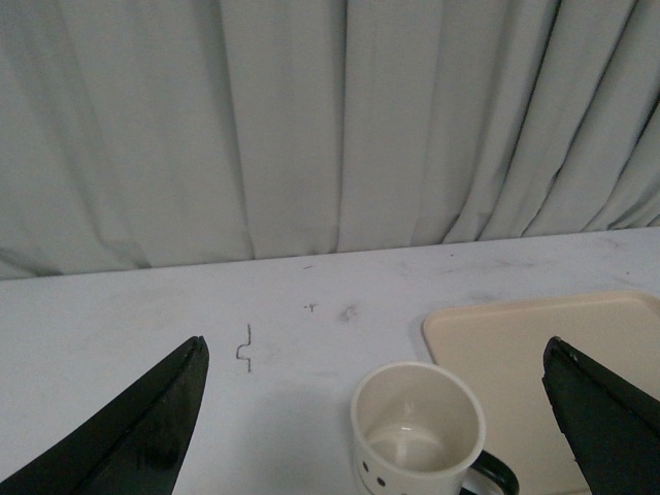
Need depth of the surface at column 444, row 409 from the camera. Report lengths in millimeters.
Roughly 336 mm.
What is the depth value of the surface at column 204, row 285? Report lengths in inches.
21.4 in from the camera.
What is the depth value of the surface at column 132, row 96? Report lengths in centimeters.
About 40.6 cm.
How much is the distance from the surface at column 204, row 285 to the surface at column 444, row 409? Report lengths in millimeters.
roughly 343 mm
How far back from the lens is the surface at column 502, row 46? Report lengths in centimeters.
Approximately 44.1 cm.
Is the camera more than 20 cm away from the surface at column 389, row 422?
Yes
